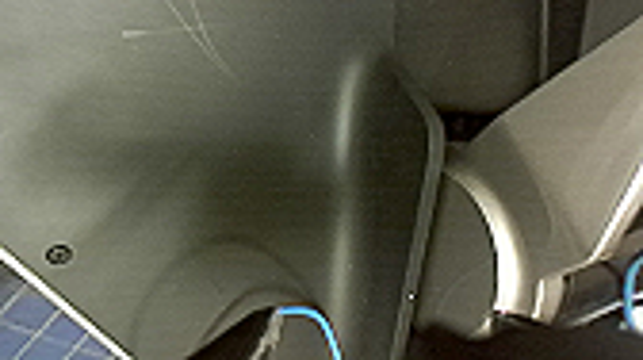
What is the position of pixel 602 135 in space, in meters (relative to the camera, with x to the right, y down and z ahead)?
(0.114, -0.021, 0.136)

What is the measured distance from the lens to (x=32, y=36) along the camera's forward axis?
0.131 meters

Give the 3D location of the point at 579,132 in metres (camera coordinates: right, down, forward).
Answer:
(0.109, -0.024, 0.142)

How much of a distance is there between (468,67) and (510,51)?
0.161 ft

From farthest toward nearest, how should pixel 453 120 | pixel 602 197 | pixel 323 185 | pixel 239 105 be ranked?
1. pixel 453 120
2. pixel 323 185
3. pixel 239 105
4. pixel 602 197

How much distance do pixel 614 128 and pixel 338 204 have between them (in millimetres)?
129

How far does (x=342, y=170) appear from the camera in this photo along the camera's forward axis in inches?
7.86

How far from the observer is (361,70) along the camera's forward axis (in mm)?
191

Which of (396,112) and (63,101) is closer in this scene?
(63,101)

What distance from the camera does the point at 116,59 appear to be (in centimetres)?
14.5

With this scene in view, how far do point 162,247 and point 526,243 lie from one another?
17.2 cm

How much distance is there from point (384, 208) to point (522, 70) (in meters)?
0.200

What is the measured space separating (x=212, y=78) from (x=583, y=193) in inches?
6.70

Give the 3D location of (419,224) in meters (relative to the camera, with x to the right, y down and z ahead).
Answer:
(0.056, 0.019, 0.186)

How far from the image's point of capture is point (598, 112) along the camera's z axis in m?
0.136

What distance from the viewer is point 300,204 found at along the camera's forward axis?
196 mm

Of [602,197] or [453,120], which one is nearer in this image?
[602,197]

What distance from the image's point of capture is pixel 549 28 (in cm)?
29.2

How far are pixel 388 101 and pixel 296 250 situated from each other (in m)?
0.099

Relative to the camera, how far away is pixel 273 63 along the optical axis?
0.174 meters

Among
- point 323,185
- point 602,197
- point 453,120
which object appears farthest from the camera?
point 453,120

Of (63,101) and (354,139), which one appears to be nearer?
(63,101)

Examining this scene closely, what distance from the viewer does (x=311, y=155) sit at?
193 millimetres
